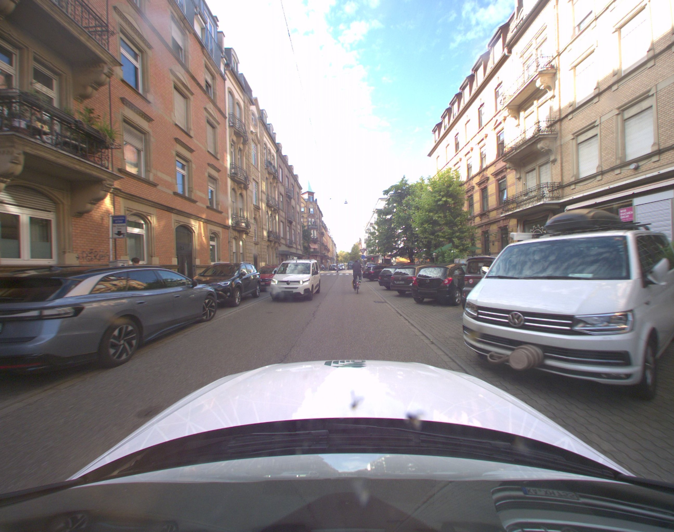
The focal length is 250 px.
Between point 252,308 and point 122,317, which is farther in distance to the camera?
point 252,308

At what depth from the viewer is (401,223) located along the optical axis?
88.4ft

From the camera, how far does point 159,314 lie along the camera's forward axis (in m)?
4.81

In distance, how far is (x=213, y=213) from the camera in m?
15.4

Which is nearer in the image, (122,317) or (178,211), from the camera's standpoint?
(122,317)

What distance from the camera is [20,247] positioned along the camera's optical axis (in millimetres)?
6299

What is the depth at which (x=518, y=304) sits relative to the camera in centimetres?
320

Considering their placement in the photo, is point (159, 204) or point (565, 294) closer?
point (565, 294)

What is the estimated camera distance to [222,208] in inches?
658

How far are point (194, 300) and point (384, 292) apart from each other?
9.49m

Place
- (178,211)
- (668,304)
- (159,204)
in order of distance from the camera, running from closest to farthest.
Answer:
(668,304) < (159,204) < (178,211)

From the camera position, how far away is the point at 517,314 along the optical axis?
3.15 m

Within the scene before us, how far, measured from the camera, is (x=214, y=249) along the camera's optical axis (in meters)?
16.1

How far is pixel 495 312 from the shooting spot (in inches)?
134

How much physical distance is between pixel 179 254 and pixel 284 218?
2131cm

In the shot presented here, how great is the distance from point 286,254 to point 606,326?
104ft

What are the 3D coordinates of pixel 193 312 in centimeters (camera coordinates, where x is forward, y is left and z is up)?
(603, 355, -113)

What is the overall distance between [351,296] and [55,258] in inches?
399

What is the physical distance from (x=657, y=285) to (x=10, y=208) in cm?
1273

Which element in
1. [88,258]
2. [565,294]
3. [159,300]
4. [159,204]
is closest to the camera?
[565,294]

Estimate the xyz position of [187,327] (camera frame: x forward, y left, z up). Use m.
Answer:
(6.21, 3.79, -1.52)

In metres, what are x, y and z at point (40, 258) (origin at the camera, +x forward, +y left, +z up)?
(6.92, 8.27, 0.18)

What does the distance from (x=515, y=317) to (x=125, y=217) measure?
10777 mm
